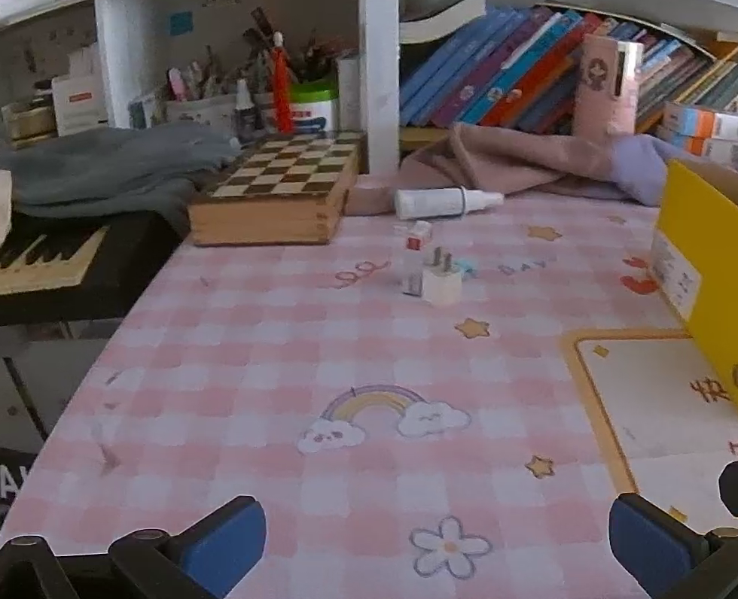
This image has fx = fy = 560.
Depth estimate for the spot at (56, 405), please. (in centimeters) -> Looks like 113.6 cm.
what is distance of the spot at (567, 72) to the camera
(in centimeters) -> About 74.0 cm.
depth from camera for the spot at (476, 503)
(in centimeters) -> Depth: 28.9 cm.
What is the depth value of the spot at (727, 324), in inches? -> It's about 14.0 in away.
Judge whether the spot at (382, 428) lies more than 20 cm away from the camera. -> Yes
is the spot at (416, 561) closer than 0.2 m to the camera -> No
